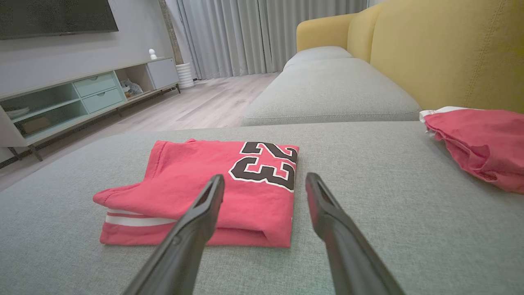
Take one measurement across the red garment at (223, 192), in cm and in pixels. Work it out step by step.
Real size ≈ 21.1 cm
Edge pixels: (103, 191), (293, 194)
Size in pixels = √((293 − 103)² + (194 − 191)²) = 190 px
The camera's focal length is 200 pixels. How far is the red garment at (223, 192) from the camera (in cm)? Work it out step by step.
Distance from the camera = focal length × real size / size in pixels = 200 × 21.1 / 190 = 22.2 cm
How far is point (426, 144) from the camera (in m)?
0.292
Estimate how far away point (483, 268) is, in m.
0.144
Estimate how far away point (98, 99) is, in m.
1.868
